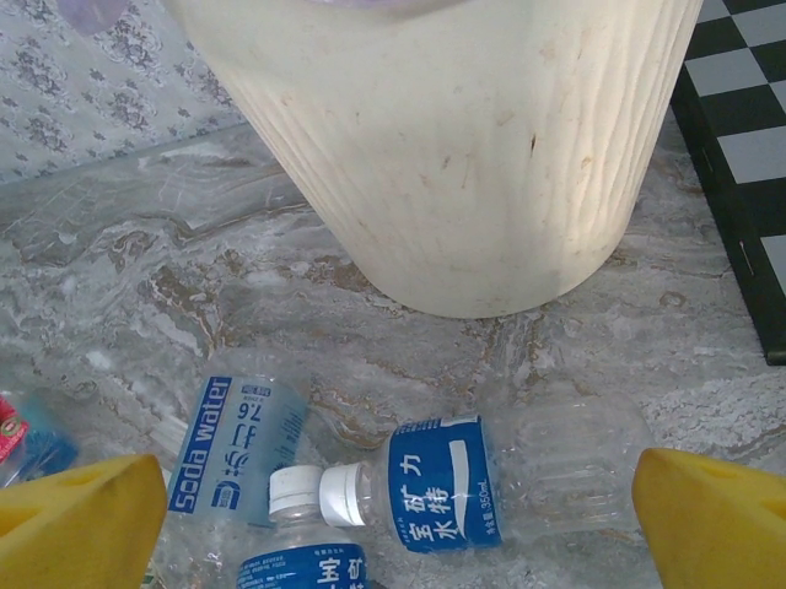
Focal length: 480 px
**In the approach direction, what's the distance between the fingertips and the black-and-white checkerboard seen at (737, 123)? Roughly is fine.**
Something like 25 cm.

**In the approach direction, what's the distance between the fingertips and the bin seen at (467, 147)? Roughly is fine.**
Something like 12 cm.

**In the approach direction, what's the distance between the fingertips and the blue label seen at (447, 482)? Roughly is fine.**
Something like 9 cm.

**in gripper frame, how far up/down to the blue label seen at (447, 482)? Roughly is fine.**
The up/down move of the end effector in its own frame that lines it up with the blue label seen at (447, 482) is 10 cm down.

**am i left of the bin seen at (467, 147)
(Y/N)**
Y

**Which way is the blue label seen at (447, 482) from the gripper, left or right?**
The blue label seen at (447, 482)? right.

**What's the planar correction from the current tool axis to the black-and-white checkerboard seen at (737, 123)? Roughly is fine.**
Shift 22 cm to the right and 4 cm up.

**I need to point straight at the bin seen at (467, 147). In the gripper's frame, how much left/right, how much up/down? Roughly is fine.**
To line the gripper up with the bin seen at (467, 147) in its own frame, it should move 3 cm to the right and 5 cm up.

